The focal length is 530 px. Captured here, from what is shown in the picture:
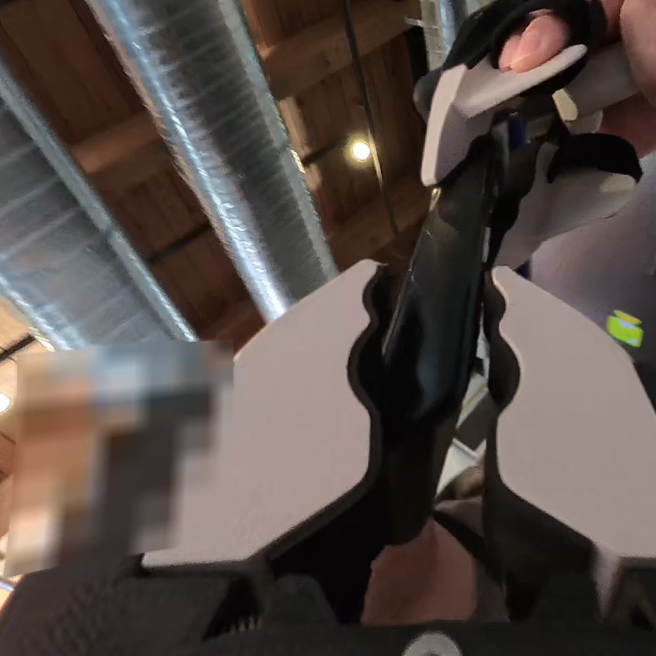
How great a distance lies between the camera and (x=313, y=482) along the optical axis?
0.076 m

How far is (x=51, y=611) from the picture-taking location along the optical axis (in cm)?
6.9

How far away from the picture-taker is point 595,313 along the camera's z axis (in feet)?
6.331

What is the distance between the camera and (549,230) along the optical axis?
0.687ft

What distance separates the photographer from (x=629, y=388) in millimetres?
80

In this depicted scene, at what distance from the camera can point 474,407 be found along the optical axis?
1.472 metres

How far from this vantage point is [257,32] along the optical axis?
2.766 metres

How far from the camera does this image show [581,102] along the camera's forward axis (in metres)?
0.208

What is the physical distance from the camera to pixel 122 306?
2.306m
